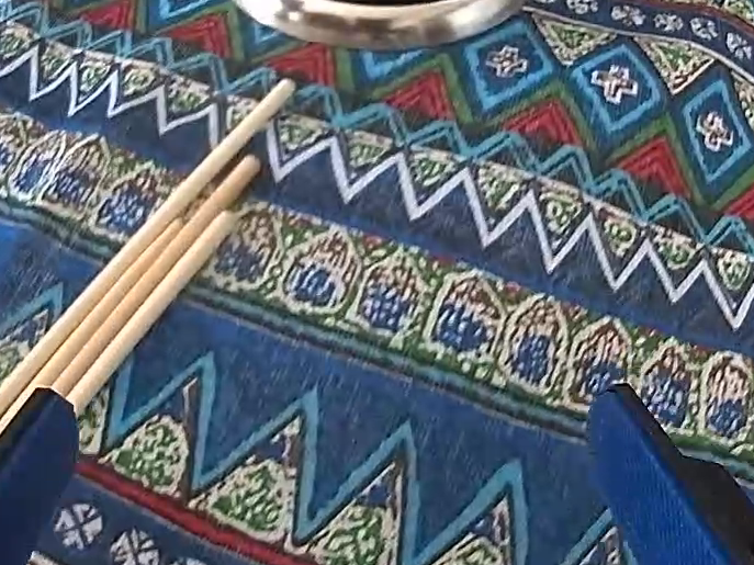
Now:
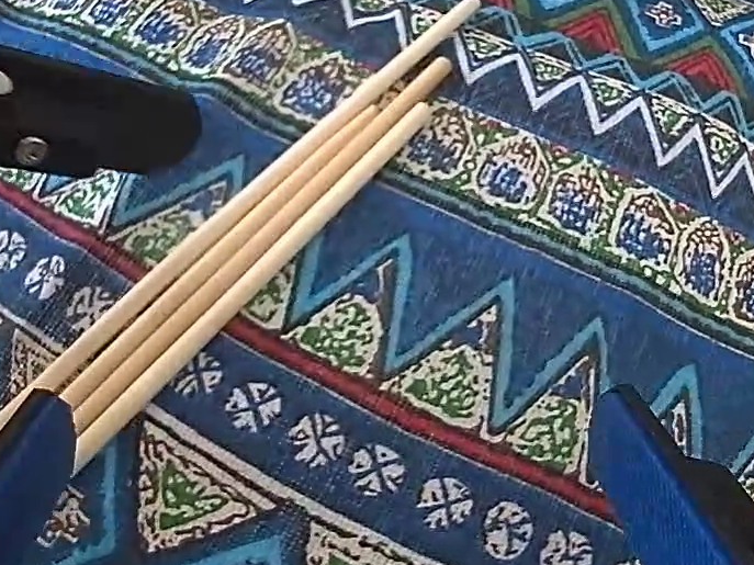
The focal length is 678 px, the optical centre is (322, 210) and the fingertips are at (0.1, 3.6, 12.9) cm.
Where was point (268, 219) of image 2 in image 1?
[84, 344]
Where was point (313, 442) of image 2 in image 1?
[131, 558]
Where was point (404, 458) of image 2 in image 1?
out of view
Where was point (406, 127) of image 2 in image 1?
[211, 237]
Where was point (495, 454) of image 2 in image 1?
out of view
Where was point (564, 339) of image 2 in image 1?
[371, 446]
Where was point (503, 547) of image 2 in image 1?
out of view
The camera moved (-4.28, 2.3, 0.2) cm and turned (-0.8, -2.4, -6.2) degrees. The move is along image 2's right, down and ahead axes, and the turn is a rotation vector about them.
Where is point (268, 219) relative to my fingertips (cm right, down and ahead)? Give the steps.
Same point in image 1: (84, 344)
Lens distortion: too large to triangulate
Estimated depth ≈ 15.5 cm
Right of the camera = (x − centre x) × depth / focal length = (268 − 322) × 15.5 / 678 = -1.2 cm
Down from the camera = (y − centre y) × depth / focal length = (219 − 210) × 15.5 / 678 = 0.2 cm
Offset = (right, down, depth) − fingertips = (-1.2, 0.2, 15.5) − (0.1, 3.6, 12.9) = (-1.3, -3.4, 2.6) cm
Between the fingers? no
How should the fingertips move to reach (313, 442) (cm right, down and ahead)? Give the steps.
Same point in image 1: (131, 558)
Lens distortion: too large to triangulate
Estimated depth ≈ 13.1 cm
Right of the camera ≈ -0.2 cm
Down from the camera ≈ 4.7 cm
Offset = (right, down, depth) − fingertips = (-0.2, 4.7, 13.1) − (0.1, 3.6, 12.9) = (-0.3, 1.1, 0.2) cm
Between the fingers? maybe
